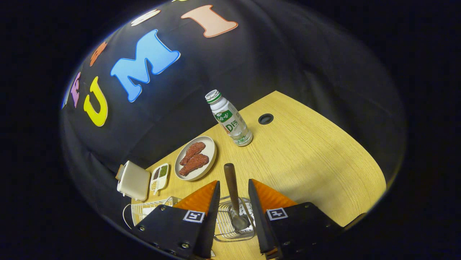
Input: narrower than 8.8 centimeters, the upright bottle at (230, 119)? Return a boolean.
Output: True
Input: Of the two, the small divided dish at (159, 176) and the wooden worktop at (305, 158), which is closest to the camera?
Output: The wooden worktop
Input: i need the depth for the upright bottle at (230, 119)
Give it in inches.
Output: Roughly 11.1 inches
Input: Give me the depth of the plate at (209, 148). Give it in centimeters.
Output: Roughly 42.6 centimeters
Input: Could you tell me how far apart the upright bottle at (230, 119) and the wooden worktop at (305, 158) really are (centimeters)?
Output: Roughly 20.6 centimeters
